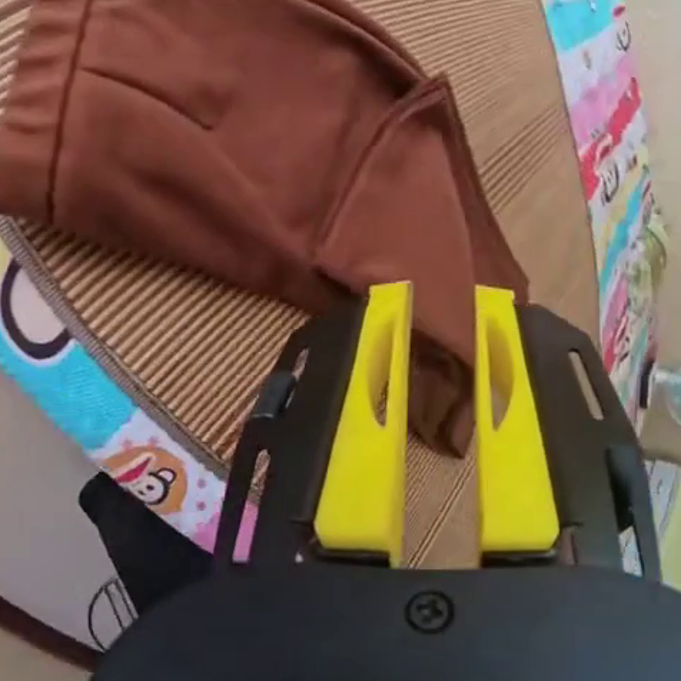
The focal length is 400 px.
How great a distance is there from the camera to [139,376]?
0.273m

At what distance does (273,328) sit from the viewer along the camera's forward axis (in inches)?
13.01

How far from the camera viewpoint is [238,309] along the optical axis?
0.312 meters

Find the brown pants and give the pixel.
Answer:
(228, 112)

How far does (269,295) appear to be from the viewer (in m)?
0.319

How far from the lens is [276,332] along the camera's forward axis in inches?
13.06

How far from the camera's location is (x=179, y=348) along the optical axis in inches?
11.30
